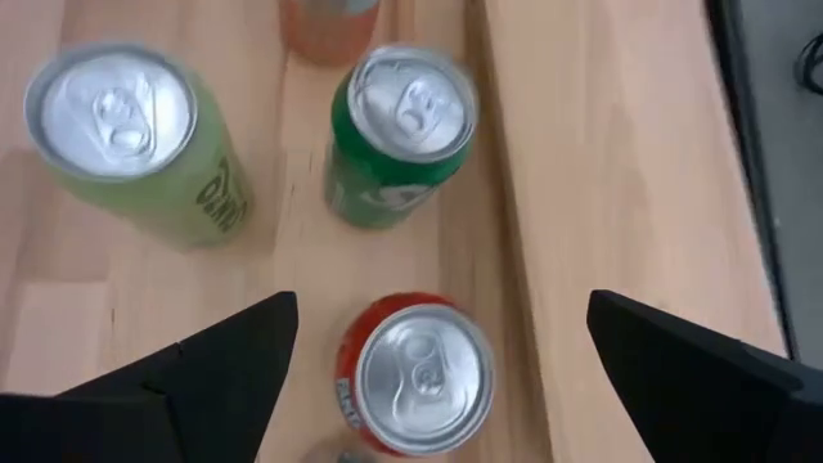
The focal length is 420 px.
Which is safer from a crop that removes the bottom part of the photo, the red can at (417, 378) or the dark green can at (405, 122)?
the dark green can
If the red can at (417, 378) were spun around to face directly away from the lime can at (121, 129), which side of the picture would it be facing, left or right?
right
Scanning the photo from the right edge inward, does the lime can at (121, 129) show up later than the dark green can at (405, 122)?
yes
